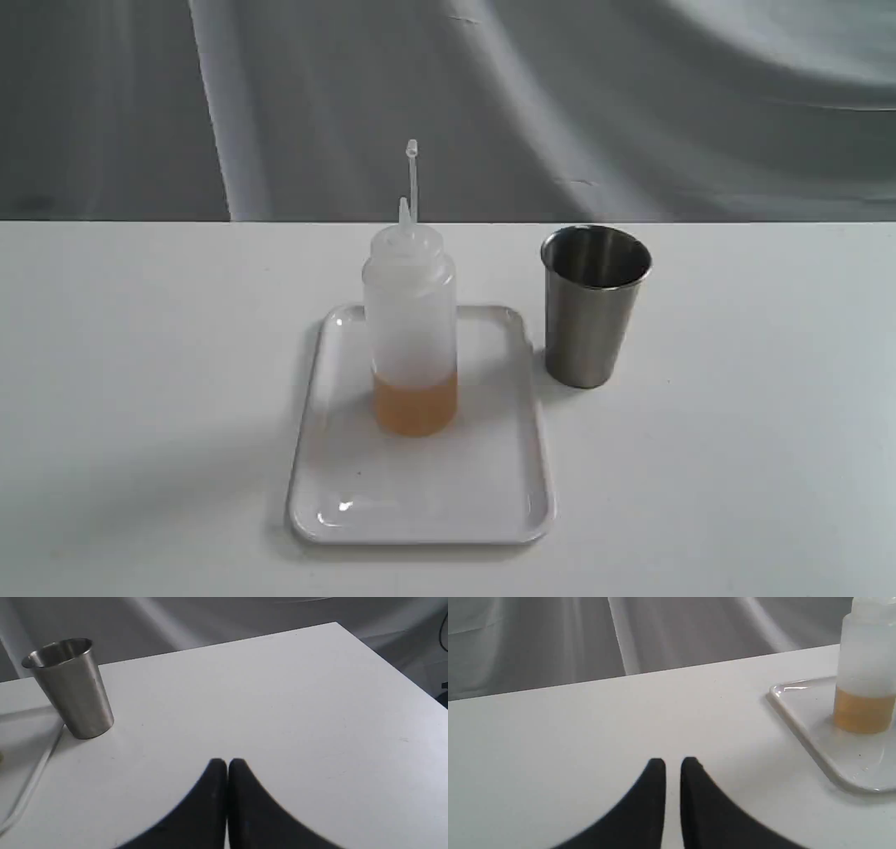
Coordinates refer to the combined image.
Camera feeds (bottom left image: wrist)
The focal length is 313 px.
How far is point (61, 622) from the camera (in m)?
1.09
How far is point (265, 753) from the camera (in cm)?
38.5
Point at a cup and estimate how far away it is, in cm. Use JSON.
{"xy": [72, 688], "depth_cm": 40.9}
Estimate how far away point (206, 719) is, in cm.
46.2
